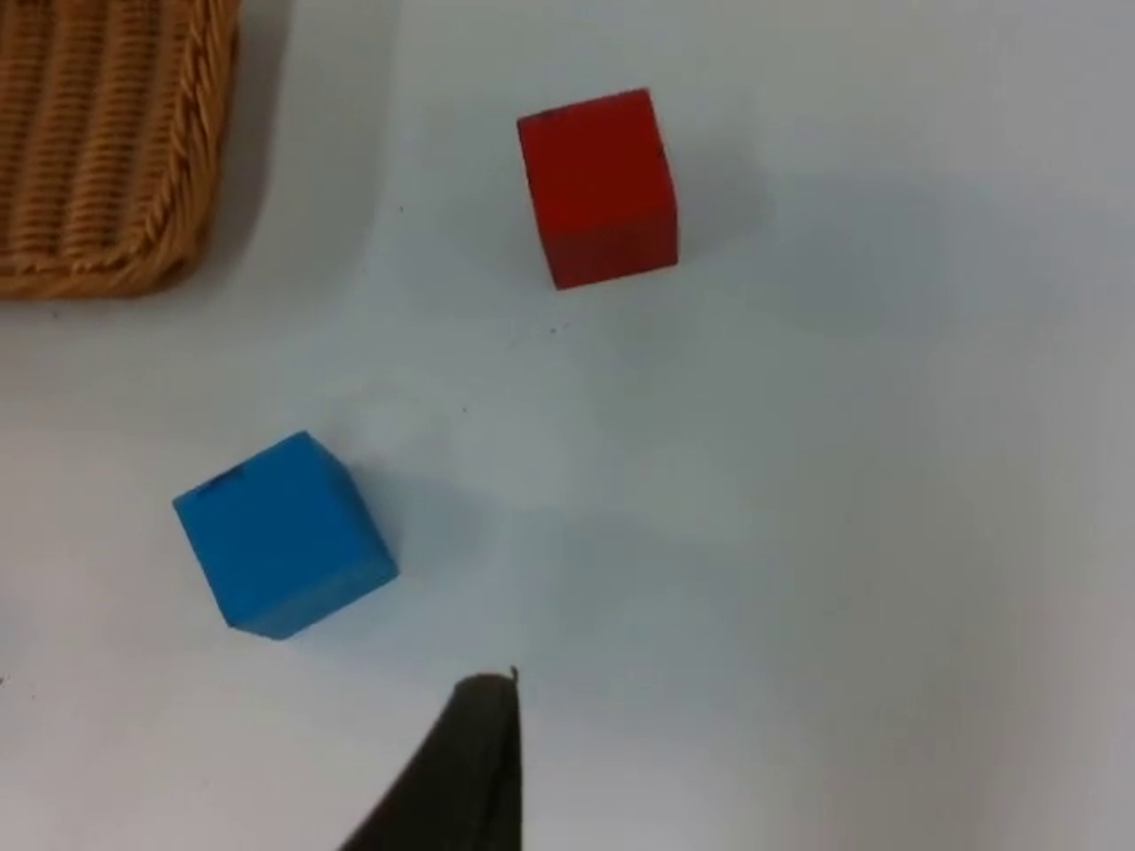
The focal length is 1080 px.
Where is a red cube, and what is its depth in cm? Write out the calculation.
Location: (598, 187)
Endpoints: (581, 103), (622, 277)
Span in pixels = √((622 − 581)² + (277 − 103)²) = 179 px
Actual span ≈ 6.5 cm
Distance from the camera = focal length × actual span ÷ span in pixels = 1080 × 6.5 ÷ 179 = 39.2 cm
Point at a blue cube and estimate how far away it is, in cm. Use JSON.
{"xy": [284, 536], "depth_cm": 35.1}
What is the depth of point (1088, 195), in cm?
40.7
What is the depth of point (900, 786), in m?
0.356
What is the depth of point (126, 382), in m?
0.427
